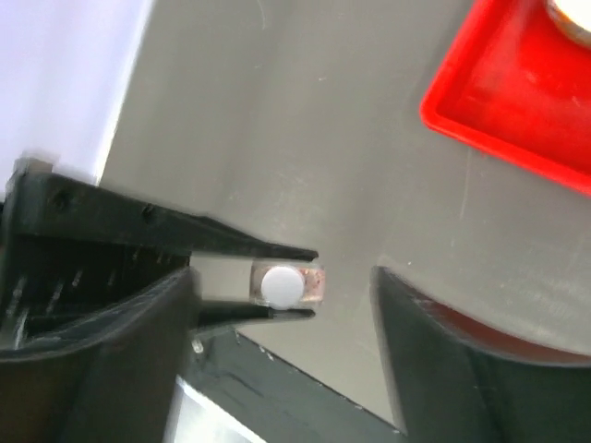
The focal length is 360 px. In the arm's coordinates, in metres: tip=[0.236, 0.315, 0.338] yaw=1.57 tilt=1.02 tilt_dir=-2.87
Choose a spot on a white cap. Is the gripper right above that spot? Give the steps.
White cap: pixel (283, 281)
Where the gripper would land: (296, 272)
Offset right in the image ~ -0.004 m
Offset up in the image ~ -0.004 m
Image right, in the arm's axes = (cos(yaw), sin(yaw)) = (cos(1.57), sin(1.57)) = (0.001, 1.000)
Image up, in the arm's axes = (-sin(yaw), cos(yaw)) = (-1.000, 0.001)
Move = offset right * image right + offset up * image up = -0.004 * (0.001, 1.000) + (-0.004) * (-1.000, 0.001) = (0.004, -0.004) m
Goal = tip + move = (0.236, 0.315) + (0.004, -0.004) = (0.240, 0.311) m
Length of the move = sqrt(0.004**2 + (-0.004)**2) = 0.006 m
Lined up (within 0.02 m)? 0.006 < 0.02, so yes
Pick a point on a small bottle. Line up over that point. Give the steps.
Small bottle: pixel (571, 14)
Where the gripper would land: (296, 272)
Offset right in the image ~ 0.169 m
Offset up in the image ~ 0.223 m
Image right, in the arm's axes = (cos(yaw), sin(yaw)) = (cos(1.57), sin(1.57)) = (0.001, 1.000)
Image up, in the arm's axes = (-sin(yaw), cos(yaw)) = (-1.000, 0.001)
Move = offset right * image right + offset up * image up = 0.169 * (0.001, 1.000) + 0.223 * (-1.000, 0.001) = (-0.223, 0.169) m
Goal = tip + move = (0.236, 0.315) + (-0.223, 0.169) = (0.013, 0.484) m
Length of the move = sqrt((-0.223)**2 + 0.169**2) = 0.280 m
Lined up to begin with (within 0.02 m)? 0.280 >= 0.02, so no
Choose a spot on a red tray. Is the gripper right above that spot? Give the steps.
Red tray: pixel (510, 92)
Where the gripper would land: (296, 272)
Offset right in the image ~ 0.132 m
Offset up in the image ~ 0.192 m
Image right, in the arm's axes = (cos(yaw), sin(yaw)) = (cos(1.57), sin(1.57)) = (0.001, 1.000)
Image up, in the arm's axes = (-sin(yaw), cos(yaw)) = (-1.000, 0.001)
Move = offset right * image right + offset up * image up = 0.132 * (0.001, 1.000) + 0.192 * (-1.000, 0.001) = (-0.192, 0.132) m
Goal = tip + move = (0.236, 0.315) + (-0.192, 0.132) = (0.044, 0.447) m
Length of the move = sqrt((-0.192)**2 + 0.132**2) = 0.233 m
Lined up (within 0.02 m)? 0.233 >= 0.02, so no
